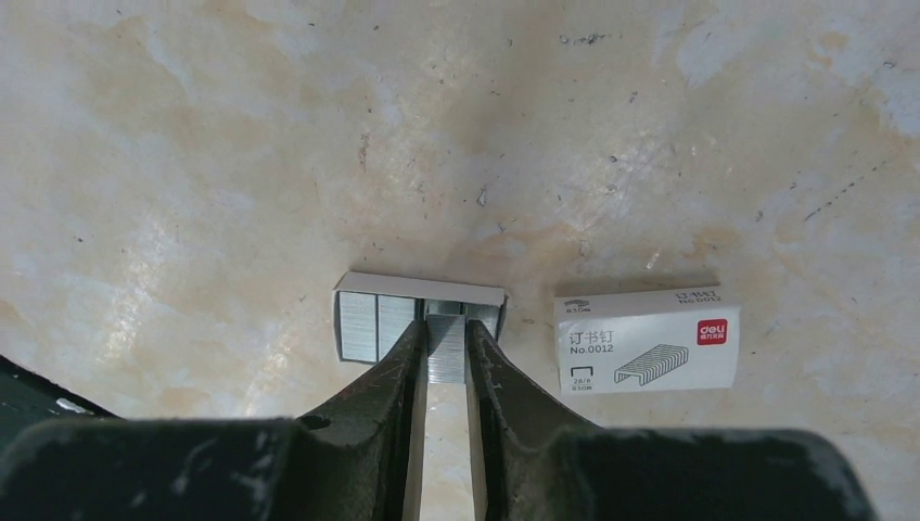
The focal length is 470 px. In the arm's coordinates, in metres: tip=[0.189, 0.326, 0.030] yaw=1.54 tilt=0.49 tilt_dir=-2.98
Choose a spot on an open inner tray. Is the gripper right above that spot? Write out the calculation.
Open inner tray: pixel (370, 317)
Spot straight below the gripper: (448, 325)
Offset right in the picture ≈ -0.025 m
Offset up in the picture ≈ 0.001 m
Picture right, in the arm's axes = (cos(yaw), sin(yaw)) = (cos(1.54), sin(1.54)) = (0.031, 1.000)
Picture up, in the arm's axes = (-sin(yaw), cos(yaw)) = (-1.000, 0.031)
Move = offset right · picture right + offset up · picture up = -0.025 · (0.031, 1.000) + 0.001 · (-1.000, 0.031) = (-0.002, -0.025) m
New position = tip + move = (0.189, 0.326) + (-0.002, -0.025) = (0.187, 0.301) m
Distance to move = √((-0.002)² + (-0.025)²) = 0.025 m
Lined up (within 0.02 m)? 0.025 ≥ 0.02, so no
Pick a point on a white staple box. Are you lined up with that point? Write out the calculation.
White staple box: pixel (644, 340)
Spot straight below the gripper: (448, 325)
Offset right in the picture ≈ 0.061 m
Offset up in the picture ≈ 0.000 m
Picture right, in the arm's axes = (cos(yaw), sin(yaw)) = (cos(1.54), sin(1.54)) = (0.031, 1.000)
Picture up, in the arm's axes = (-sin(yaw), cos(yaw)) = (-1.000, 0.031)
Move = offset right · picture right + offset up · picture up = 0.061 · (0.031, 1.000) + 0.000 · (-1.000, 0.031) = (0.002, 0.061) m
New position = tip + move = (0.189, 0.326) + (0.002, 0.061) = (0.191, 0.387) m
Distance to move = √(0.002² + 0.061²) = 0.061 m
Lined up (within 0.02 m)? 0.061 ≥ 0.02, so no
